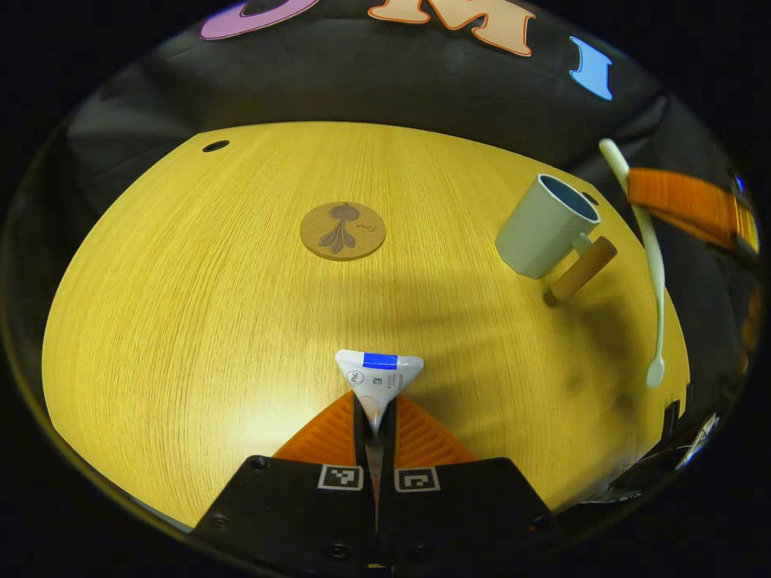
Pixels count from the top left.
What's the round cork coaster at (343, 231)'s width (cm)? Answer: Approximately 7.8cm.
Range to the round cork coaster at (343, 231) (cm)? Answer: Looks like 22.2cm.
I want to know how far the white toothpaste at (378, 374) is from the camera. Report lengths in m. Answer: It's roughly 0.119m from the lens.
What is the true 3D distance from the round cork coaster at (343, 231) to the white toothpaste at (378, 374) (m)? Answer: About 0.153m apart.
